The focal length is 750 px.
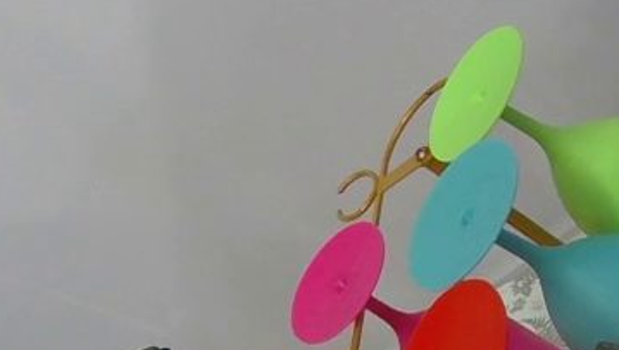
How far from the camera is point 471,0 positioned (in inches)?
25.29

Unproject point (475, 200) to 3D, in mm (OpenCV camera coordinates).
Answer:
(74, 12, 329)

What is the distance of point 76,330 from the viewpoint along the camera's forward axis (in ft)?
3.029

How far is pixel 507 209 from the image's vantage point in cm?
29.8

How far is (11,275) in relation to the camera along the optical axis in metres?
0.867

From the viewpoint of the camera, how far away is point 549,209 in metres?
0.775

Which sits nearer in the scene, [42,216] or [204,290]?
[42,216]

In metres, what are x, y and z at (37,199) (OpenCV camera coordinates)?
(-0.277, 0.027, 0.798)

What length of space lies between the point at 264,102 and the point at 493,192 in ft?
1.384

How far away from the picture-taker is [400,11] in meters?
0.652

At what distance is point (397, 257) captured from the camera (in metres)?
0.825

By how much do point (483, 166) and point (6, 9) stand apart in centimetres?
49.0

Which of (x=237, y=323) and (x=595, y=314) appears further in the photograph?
(x=237, y=323)

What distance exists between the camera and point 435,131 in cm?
40.0

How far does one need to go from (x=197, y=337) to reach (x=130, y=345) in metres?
0.087

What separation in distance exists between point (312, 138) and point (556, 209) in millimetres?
269

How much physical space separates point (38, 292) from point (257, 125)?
35.6 cm

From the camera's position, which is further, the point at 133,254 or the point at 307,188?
the point at 133,254

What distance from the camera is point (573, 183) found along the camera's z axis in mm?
395

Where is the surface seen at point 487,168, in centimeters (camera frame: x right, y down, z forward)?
(8.0, -0.3, 33.2)

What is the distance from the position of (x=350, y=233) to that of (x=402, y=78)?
0.990ft

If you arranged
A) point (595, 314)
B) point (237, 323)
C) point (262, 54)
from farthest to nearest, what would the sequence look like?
point (237, 323)
point (262, 54)
point (595, 314)

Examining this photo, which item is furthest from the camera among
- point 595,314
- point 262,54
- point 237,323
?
point 237,323
